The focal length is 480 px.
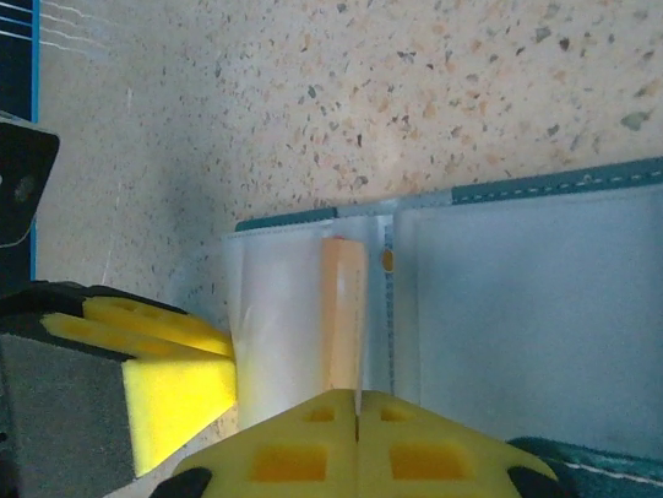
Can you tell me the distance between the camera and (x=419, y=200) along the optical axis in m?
0.12

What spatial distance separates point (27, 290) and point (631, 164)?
18.9 cm

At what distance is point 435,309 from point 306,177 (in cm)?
6.9

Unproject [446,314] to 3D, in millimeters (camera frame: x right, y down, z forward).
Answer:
(25, 14, 104)

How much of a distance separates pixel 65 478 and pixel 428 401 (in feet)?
0.35

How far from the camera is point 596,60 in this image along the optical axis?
0.281ft

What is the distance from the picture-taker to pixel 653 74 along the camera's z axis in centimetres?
7.8

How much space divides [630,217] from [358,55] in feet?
0.29

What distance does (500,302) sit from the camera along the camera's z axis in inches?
3.69

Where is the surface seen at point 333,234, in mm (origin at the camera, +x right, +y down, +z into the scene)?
(1, -4, 135)

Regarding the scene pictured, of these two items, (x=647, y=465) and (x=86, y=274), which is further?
(x=86, y=274)

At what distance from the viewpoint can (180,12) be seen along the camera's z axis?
0.776ft

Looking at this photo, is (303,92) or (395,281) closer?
(395,281)

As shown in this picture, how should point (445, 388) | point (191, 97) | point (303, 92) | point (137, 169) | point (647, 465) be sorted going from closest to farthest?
point (647, 465) → point (445, 388) → point (303, 92) → point (191, 97) → point (137, 169)

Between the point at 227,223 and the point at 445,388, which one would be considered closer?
the point at 445,388

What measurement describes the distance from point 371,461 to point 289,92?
0.425 feet

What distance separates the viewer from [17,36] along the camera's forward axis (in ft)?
2.08

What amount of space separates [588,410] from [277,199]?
0.12m

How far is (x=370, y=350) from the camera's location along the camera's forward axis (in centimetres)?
12.1

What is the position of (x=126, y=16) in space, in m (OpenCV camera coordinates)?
(-0.130, -0.148, 0.305)

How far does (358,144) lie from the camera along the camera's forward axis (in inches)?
5.36

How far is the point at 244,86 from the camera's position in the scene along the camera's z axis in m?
0.19

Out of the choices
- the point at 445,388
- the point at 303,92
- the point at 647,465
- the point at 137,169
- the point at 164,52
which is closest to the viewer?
the point at 647,465
